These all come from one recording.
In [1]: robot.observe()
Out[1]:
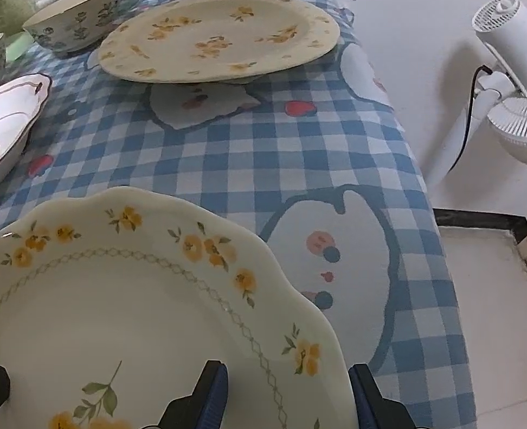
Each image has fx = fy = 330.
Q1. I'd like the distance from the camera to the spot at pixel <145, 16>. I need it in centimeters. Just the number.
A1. 29

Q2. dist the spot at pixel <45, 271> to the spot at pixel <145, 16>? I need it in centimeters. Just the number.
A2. 27

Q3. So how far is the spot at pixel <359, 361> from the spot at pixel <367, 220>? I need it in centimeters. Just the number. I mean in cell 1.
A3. 7

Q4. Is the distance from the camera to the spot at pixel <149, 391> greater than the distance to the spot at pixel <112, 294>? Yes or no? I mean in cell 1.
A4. no

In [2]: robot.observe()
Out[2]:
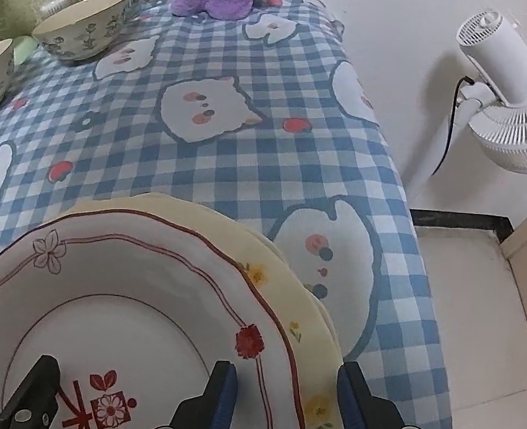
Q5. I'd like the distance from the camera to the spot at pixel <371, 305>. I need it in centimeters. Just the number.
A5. 18

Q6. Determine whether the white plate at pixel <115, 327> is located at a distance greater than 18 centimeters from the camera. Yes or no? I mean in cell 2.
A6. no

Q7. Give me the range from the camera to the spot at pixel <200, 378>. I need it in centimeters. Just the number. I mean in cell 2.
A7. 11

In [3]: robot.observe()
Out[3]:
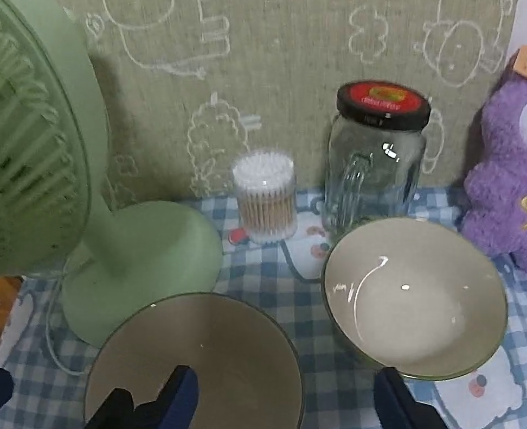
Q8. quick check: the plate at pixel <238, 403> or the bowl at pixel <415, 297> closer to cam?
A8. plate

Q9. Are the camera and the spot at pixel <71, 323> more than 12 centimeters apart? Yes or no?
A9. yes

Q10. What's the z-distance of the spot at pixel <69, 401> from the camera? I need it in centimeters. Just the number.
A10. 21

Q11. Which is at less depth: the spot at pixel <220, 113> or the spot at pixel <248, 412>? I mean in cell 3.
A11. spot at pixel <248, 412>

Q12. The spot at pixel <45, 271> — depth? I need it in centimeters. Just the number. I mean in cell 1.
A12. 14

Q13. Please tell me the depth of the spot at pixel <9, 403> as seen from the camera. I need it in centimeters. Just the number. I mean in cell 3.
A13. 21

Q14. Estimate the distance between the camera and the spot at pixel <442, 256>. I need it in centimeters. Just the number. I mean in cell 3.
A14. 22

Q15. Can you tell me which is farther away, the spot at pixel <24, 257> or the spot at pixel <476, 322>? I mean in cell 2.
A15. spot at pixel <476, 322>

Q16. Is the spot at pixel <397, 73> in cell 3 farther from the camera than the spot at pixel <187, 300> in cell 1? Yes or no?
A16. yes

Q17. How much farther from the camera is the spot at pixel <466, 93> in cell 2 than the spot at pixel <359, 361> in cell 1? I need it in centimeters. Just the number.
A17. 33

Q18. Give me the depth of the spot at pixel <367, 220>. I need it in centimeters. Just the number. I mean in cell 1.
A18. 17

